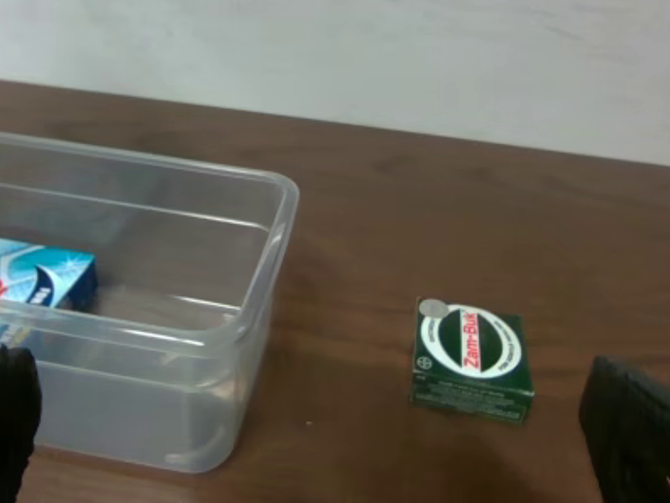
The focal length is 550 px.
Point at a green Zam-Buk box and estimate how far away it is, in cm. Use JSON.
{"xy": [471, 366], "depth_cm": 29.1}
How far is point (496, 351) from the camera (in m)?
0.301
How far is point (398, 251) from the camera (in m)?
0.420
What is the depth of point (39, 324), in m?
0.206
